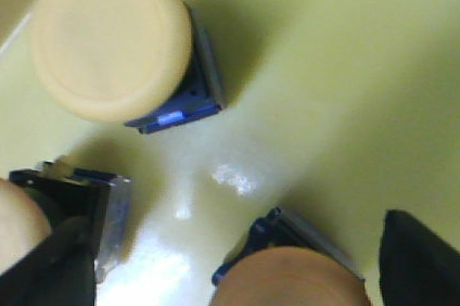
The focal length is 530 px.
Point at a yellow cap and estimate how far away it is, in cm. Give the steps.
Position in the image: (110, 25)
Edge pixels: (31, 50), (190, 27)
Size in the image = √((190 − 31)² + (50 − 27)²) = 161 px
Actual size ≈ 3.7 cm
Depth = focal length × actual size / size in the image = 530 × 3.7 / 161 = 12.2 cm
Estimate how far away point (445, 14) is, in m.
0.188
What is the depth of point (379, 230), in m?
0.187
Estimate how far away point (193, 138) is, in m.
0.197
